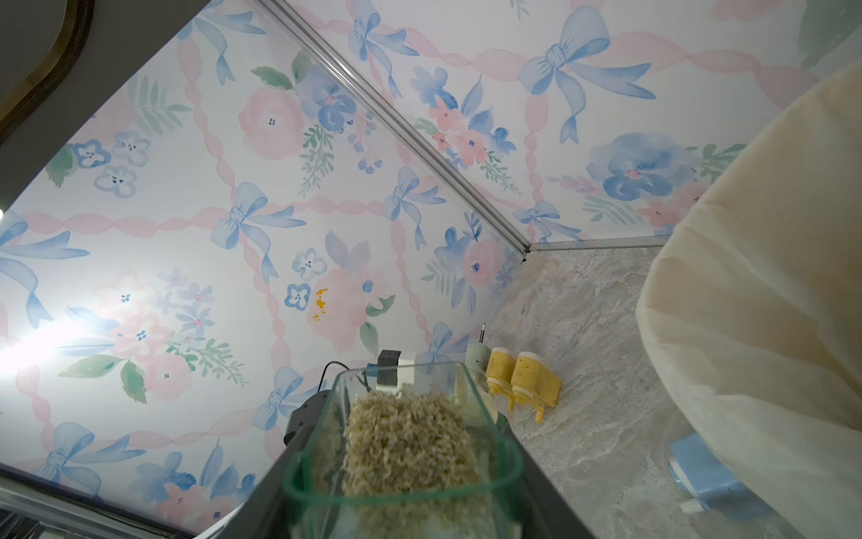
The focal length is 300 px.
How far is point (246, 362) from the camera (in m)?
0.682
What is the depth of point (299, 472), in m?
0.073
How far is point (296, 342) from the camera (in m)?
0.720
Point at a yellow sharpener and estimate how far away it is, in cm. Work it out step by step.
Position in the image: (537, 384)
Opposite edges: (516, 401), (549, 370)
Span in pixels = sqrt((549 - 516)^2 + (401 - 370)^2) = 45 px
Actual span ≈ 8.1 cm
Distance from the camera = focal length * actual span / span in pixels = 300 * 8.1 / 45 = 54.0 cm
